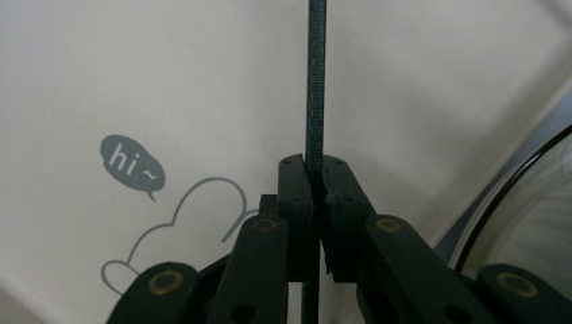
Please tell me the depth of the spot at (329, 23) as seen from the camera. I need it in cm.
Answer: about 11.6 centimetres
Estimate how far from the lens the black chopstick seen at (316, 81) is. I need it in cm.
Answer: about 8.4 centimetres
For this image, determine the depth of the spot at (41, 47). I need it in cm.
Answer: about 12.4 centimetres
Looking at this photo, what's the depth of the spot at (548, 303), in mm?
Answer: about 50 millimetres
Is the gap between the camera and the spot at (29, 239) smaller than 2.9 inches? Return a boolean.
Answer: false
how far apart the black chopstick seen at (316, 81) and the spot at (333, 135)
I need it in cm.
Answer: about 3.7 centimetres
